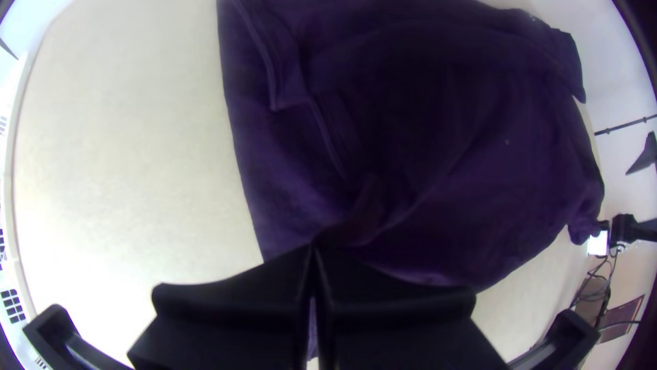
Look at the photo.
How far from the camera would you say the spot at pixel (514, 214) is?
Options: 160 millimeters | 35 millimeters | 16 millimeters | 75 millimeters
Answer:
160 millimeters
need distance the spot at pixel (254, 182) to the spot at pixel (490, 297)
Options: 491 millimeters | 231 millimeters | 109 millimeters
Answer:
231 millimeters
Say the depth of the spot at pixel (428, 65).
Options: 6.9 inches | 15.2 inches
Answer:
6.9 inches
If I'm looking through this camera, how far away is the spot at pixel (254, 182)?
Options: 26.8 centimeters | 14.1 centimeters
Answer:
14.1 centimeters
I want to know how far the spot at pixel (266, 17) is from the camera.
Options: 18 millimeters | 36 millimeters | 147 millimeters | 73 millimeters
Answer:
147 millimeters
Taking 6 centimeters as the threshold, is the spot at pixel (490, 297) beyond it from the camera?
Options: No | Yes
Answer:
Yes
